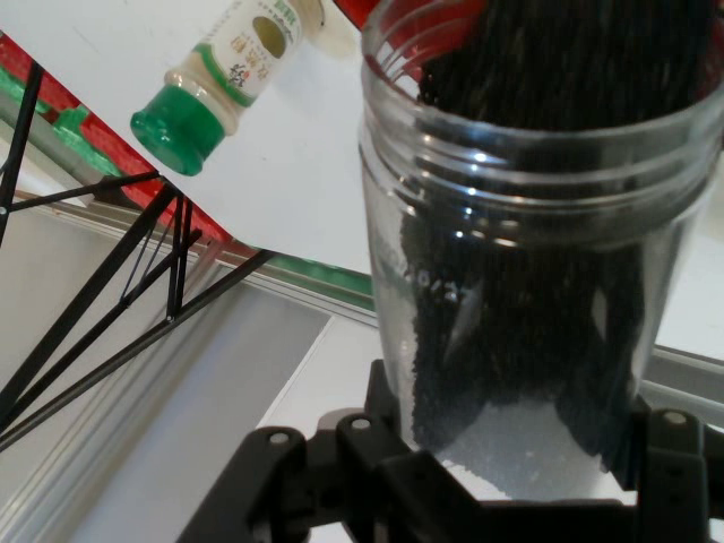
1. Say the depth of the spot at (465,354). Tell me briefly.
Somewhere near 13.7 cm.
2. Length of the straight line joining the spot at (103,513) and the spot at (80,520)? Tell me briefly.
Close to 4.7 cm.
3. Give me the depth of the spot at (232,91). Tell me briefly.
About 30.3 cm from the camera.
4. Checking: how far is the spot at (229,265) from my camera right now? Answer in a sentence.
The spot at (229,265) sits about 109.5 cm away.
